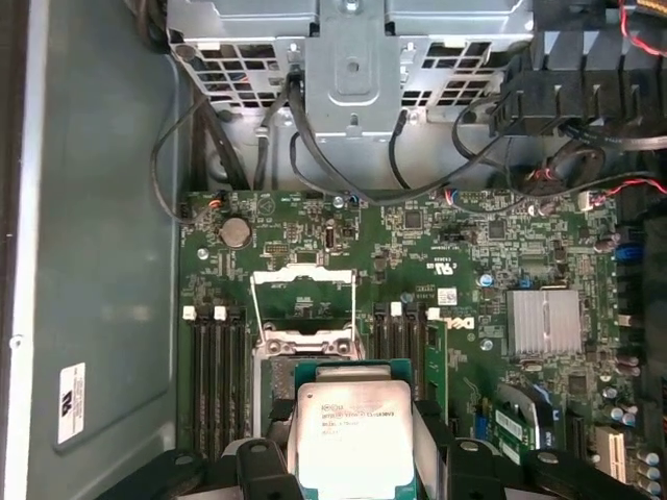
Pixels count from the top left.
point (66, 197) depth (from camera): 0.17 m
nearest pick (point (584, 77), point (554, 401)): point (584, 77)
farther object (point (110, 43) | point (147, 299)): point (147, 299)
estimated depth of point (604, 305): 0.28 m
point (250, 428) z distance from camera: 0.28 m
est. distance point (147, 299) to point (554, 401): 0.27 m
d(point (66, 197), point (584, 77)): 0.26 m
